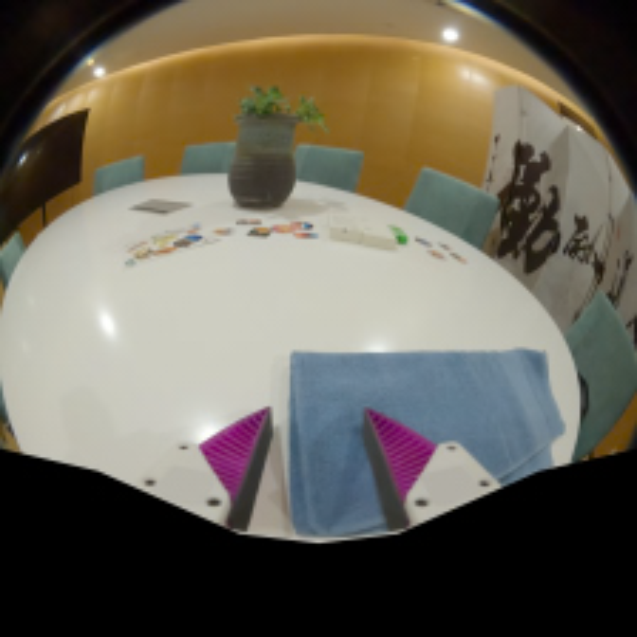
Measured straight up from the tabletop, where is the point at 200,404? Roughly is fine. 0 centimetres
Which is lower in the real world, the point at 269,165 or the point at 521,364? the point at 521,364
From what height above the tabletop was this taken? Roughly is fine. 19 centimetres
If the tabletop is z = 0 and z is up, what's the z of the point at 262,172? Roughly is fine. 11 centimetres
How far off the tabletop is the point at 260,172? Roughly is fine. 11 centimetres
